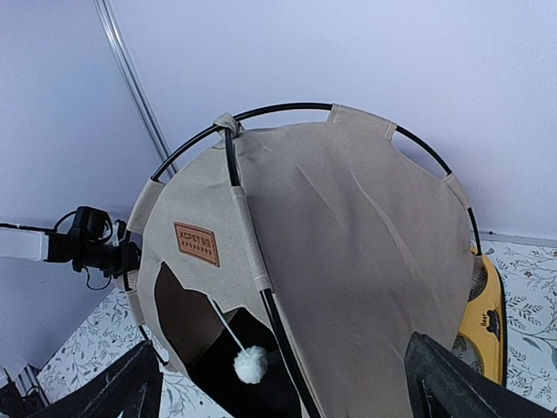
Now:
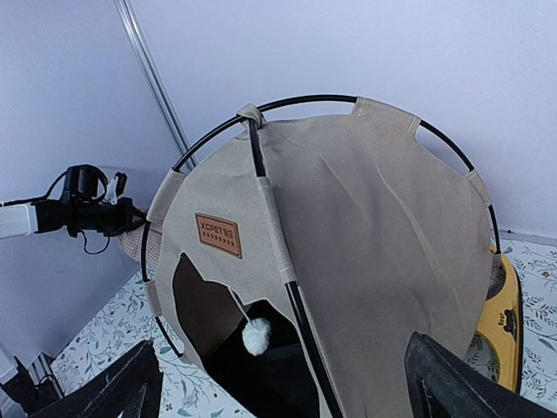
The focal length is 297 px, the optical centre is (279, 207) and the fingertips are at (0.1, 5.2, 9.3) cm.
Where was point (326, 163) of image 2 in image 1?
[301, 170]
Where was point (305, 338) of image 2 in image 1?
[282, 344]
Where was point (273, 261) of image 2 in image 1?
[249, 269]
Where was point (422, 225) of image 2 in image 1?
[399, 229]
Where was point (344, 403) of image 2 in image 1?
[324, 407]
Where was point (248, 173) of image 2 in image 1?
[224, 182]
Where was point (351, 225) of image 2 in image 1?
[326, 232]
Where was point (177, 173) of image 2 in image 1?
[155, 183]
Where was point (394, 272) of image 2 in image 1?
[372, 276]
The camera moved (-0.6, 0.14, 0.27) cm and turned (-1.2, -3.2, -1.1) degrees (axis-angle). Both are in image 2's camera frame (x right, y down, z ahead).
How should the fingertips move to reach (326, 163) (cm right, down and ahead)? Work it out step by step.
In image 1: (301, 170)
Lens distortion: small
With the camera's turn undone = (301, 170) rotated by (1.2, 3.2, 1.1) degrees = (319, 164)
Disparity in x = 319 - 326 = -7 px, too small to triangulate
Estimated depth ≈ 23.4 cm
Right of the camera = (x - centre x) × depth / focal length = (326 - 279) × 23.4 / 297 = 3.7 cm
Down from the camera = (y - centre y) × depth / focal length = (163 - 207) × 23.4 / 297 = -3.5 cm
From the fingertips = (right, down, depth) - fingertips = (3.7, -3.5, 23.4) - (0.1, 5.2, 9.3) = (3.6, -8.7, 14.1) cm
Is that point where the fingertips would close? no
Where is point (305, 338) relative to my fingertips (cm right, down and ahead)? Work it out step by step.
In image 1: (282, 344)
Lens distortion: small
With the camera's turn undone = (282, 344) rotated by (1.2, 3.2, 1.1) degrees = (296, 337)
Disparity in x = 296 - 305 = -9 px, too small to triangulate
Estimated depth ≈ 15.5 cm
Right of the camera ≈ 1.5 cm
Down from the camera ≈ 7.3 cm
From the fingertips = (right, down, depth) - fingertips = (1.5, 7.3, 15.5) - (0.1, 5.2, 9.3) = (1.4, 2.1, 6.2) cm
Is that point where the fingertips would close? no
